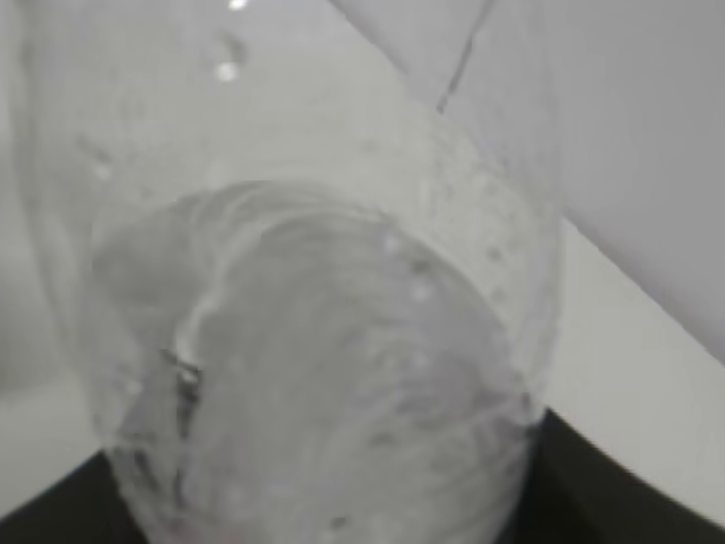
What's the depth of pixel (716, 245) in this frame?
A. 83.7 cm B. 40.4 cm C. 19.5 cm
B
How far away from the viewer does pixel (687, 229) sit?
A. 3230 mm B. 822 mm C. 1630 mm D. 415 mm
D
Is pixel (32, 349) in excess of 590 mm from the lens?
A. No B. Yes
A
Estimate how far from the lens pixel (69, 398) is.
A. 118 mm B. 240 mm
B
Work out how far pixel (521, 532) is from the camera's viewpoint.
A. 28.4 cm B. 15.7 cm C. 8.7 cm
C
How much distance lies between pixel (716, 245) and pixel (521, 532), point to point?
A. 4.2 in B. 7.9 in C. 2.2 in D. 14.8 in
D
